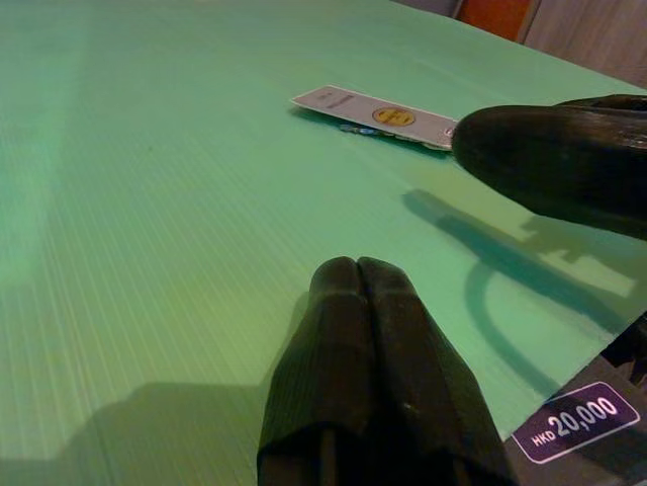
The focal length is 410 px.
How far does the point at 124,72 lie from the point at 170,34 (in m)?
0.082

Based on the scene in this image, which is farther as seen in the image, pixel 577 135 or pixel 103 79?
pixel 103 79

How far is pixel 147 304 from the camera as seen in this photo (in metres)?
0.116

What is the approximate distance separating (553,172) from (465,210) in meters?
0.066

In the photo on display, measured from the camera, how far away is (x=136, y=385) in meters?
0.098

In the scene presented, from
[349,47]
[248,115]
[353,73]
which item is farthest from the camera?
[349,47]

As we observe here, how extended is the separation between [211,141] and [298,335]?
0.434 feet

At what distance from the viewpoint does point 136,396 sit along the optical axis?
0.314 ft

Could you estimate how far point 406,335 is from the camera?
6.7 centimetres

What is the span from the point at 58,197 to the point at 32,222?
0.015 metres

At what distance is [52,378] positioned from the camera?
0.097 metres

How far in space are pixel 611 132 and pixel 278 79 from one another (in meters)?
0.203

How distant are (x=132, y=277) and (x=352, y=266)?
0.221ft

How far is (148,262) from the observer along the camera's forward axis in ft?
0.423

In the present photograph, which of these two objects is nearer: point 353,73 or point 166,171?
point 166,171

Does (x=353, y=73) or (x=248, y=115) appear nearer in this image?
(x=248, y=115)

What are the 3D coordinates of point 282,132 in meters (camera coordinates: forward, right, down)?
(0.205, -0.023, -0.057)

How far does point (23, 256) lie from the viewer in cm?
12.5

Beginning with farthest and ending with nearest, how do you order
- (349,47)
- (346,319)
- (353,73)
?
(349,47) → (353,73) → (346,319)

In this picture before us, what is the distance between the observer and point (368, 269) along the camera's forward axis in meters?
0.100

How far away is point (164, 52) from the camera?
268 millimetres

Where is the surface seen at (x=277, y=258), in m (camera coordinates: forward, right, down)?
(0.138, -0.017, 0.004)

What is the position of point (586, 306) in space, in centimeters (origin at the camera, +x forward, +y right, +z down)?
(13.6, 8.6, 2.0)
